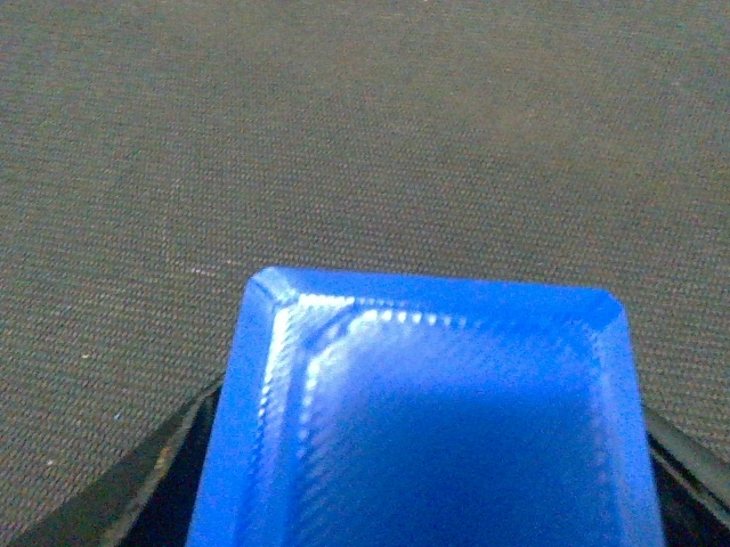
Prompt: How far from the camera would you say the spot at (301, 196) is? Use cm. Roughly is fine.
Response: Approximately 14 cm.

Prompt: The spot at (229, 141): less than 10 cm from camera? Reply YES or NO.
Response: NO.

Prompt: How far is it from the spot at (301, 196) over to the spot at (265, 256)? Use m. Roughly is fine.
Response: Approximately 0.02 m.

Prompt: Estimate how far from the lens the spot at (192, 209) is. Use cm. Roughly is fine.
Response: Approximately 14 cm.

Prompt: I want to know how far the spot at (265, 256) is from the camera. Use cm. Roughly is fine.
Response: Approximately 13 cm.

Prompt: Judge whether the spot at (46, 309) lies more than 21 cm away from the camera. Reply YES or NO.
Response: NO.

